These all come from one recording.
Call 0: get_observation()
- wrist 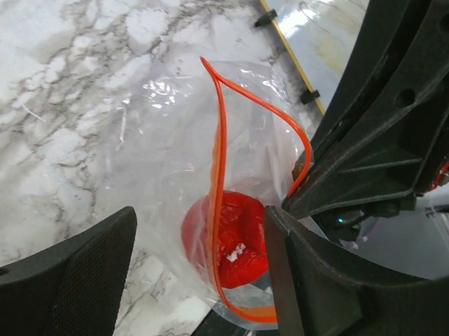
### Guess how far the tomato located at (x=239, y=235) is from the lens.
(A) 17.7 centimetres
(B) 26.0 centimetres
A

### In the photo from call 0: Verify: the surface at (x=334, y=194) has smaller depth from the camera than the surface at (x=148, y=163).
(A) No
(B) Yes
B

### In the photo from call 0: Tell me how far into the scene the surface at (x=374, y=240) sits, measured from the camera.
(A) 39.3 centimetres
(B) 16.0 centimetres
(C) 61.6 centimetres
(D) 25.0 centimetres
C

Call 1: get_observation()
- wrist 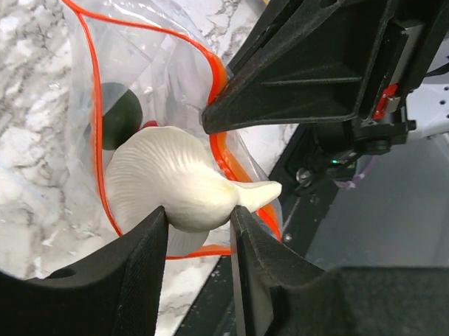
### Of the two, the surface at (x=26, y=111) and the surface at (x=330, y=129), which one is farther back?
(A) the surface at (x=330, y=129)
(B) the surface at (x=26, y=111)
A

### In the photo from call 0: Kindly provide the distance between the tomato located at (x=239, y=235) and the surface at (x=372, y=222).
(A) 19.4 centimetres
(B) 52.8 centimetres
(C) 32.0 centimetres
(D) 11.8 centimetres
B

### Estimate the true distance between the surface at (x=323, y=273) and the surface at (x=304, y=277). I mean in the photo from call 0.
1.5 centimetres

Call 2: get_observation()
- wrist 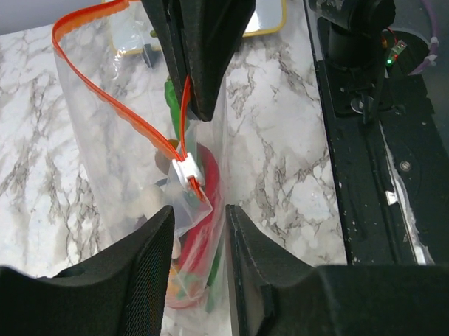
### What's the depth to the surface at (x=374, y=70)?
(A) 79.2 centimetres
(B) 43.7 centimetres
B

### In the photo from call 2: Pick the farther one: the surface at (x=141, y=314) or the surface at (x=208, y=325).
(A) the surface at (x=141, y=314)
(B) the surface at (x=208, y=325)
B

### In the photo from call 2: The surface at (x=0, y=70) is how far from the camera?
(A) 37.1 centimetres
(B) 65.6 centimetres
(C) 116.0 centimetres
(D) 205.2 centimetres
B

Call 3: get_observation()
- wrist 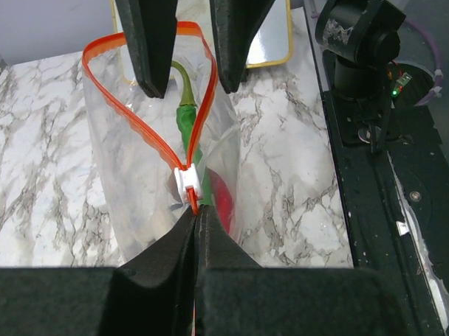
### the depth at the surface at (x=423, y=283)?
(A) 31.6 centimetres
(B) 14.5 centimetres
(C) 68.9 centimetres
A

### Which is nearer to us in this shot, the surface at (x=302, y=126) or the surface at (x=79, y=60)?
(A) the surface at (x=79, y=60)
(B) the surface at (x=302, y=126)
B

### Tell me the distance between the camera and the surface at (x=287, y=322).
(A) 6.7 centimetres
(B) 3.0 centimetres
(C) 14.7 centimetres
B

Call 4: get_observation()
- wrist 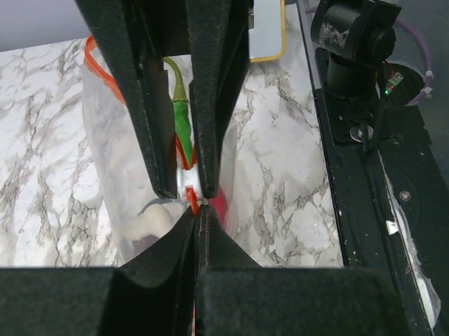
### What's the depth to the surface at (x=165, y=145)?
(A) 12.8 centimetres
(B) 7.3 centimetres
A

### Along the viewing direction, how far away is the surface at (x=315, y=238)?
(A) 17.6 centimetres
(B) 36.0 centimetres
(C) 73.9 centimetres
B

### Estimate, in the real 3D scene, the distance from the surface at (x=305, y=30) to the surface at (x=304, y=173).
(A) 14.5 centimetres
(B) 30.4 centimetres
B

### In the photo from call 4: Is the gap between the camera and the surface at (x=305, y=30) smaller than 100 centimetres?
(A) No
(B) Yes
B

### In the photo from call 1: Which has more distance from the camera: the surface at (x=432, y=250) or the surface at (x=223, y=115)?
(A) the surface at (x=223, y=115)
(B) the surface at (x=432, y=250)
B

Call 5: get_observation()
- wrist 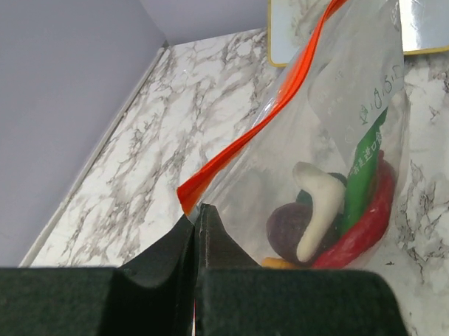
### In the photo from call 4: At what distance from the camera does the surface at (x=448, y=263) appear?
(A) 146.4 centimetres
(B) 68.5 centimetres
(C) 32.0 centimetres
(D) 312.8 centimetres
C

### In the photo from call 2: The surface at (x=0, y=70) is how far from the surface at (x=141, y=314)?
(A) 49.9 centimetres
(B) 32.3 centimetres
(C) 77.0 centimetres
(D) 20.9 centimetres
C

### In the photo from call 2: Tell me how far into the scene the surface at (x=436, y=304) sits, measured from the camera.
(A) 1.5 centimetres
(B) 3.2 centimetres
B

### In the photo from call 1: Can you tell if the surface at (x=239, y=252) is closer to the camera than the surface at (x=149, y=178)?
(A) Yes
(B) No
A

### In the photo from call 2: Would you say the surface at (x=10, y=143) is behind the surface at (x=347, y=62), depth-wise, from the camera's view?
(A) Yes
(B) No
A

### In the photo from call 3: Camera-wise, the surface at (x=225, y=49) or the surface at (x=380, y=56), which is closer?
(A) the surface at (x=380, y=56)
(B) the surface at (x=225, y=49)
B

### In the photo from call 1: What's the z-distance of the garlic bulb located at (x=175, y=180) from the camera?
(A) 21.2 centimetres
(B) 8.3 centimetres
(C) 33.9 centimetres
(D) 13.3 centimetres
D

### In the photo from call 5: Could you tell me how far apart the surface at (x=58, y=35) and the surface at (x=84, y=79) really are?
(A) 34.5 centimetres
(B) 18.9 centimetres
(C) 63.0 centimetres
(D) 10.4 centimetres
D

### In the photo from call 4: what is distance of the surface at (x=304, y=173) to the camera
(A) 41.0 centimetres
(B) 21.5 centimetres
A

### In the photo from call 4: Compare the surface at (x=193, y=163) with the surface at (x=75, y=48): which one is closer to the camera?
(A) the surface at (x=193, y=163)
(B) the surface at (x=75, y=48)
A

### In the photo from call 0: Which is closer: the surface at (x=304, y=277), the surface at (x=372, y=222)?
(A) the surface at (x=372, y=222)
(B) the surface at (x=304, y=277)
B

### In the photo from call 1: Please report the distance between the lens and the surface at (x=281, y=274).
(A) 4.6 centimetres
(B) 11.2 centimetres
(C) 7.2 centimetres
C

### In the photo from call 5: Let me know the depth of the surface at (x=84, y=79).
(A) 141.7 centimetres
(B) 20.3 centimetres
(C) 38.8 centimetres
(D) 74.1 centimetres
D

